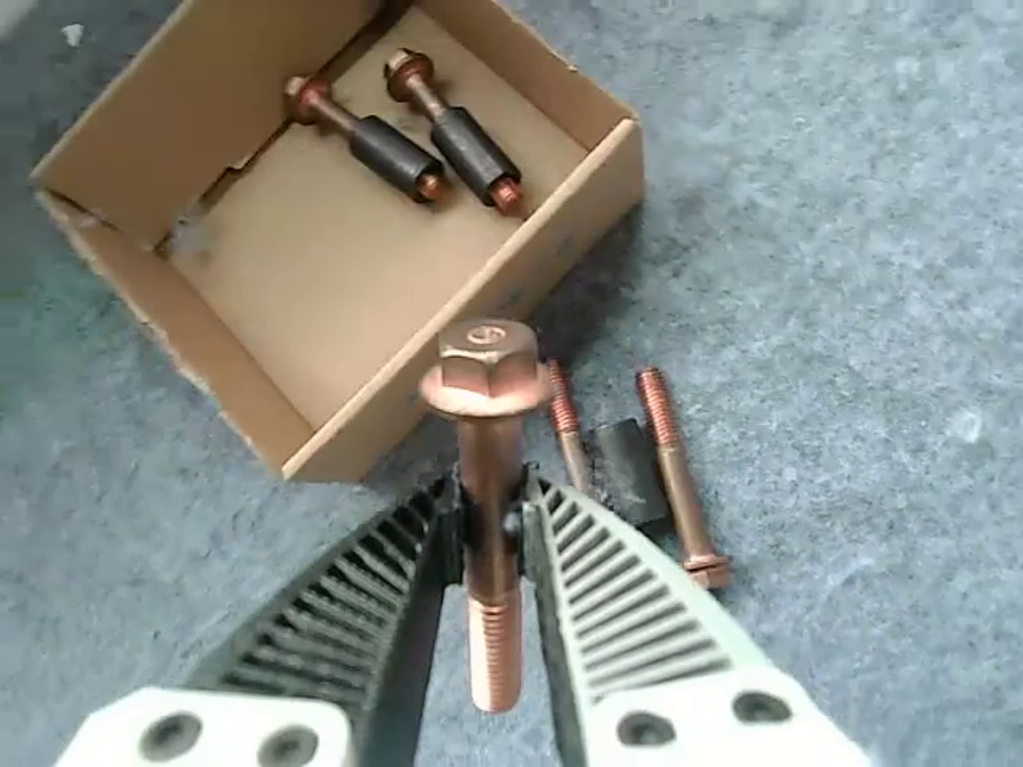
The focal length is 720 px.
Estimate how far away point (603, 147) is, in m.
0.21
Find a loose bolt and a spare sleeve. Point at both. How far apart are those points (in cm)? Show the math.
Loose bolt: at (672, 470), depth ≈ 23.4 cm
Spare sleeve: at (627, 470), depth ≈ 23.2 cm
Gap across the image ≈ 1.5 cm
Depth gap = 23.4 - 23.2 = 0.2 cm
Total distance = √(gap across the image² + depth gap²) = √(1.5² + 0.2²) = 1.5 cm
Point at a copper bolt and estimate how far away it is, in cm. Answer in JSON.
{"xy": [483, 376], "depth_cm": 11.1}
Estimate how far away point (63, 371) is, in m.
0.30
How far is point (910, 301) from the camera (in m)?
0.23
